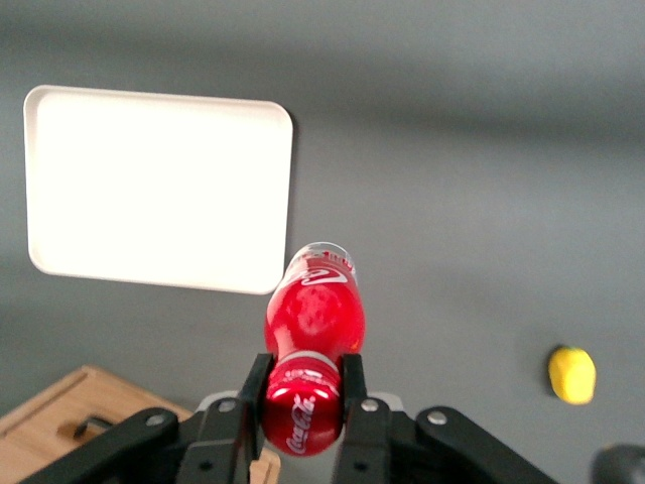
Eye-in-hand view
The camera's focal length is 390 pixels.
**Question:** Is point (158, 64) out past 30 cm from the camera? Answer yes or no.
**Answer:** Yes

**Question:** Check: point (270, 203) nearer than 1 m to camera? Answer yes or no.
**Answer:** Yes

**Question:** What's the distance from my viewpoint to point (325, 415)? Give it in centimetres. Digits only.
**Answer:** 11

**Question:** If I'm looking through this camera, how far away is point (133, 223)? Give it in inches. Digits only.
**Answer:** 22

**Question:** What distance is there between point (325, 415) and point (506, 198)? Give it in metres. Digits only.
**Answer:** 0.51

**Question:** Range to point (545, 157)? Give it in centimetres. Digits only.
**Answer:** 53

